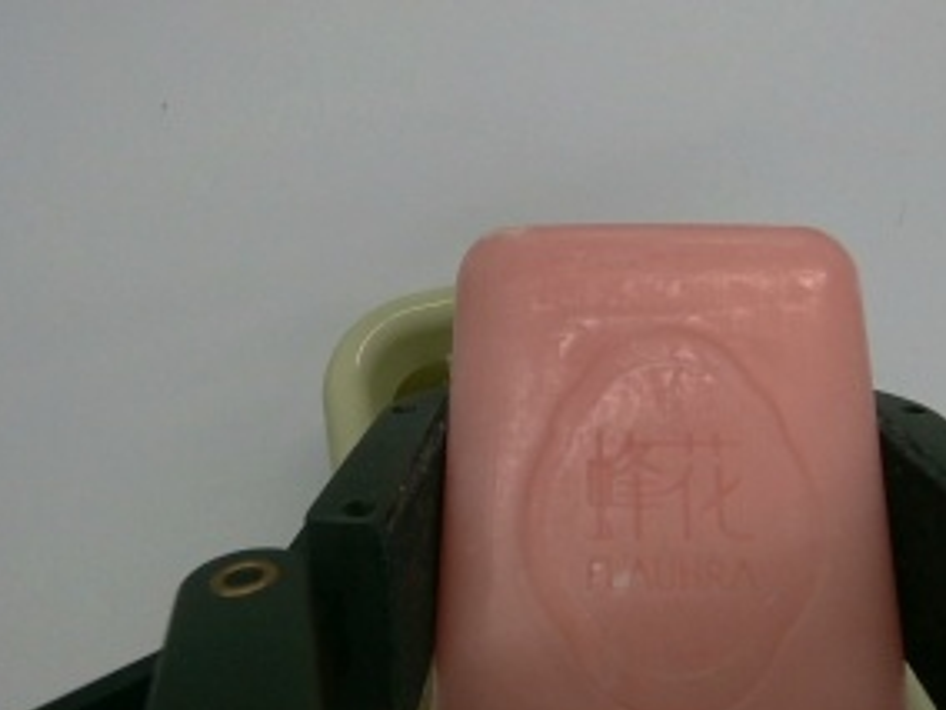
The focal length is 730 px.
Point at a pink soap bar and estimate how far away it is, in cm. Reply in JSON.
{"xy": [667, 641], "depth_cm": 7.4}
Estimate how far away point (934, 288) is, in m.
0.185
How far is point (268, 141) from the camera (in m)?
0.205
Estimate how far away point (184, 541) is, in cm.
15.3
